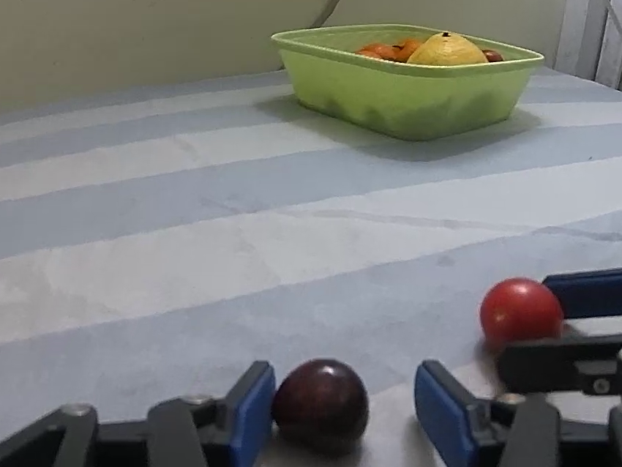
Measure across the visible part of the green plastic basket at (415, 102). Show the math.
Physical size ≈ 18.2 cm
Opposite edges: (281, 56), (516, 103)
Apparent size = √((516 - 281)² + (103 - 56)²) = 240 px
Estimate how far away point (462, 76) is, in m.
0.325
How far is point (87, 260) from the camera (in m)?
0.216
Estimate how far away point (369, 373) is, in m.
0.175
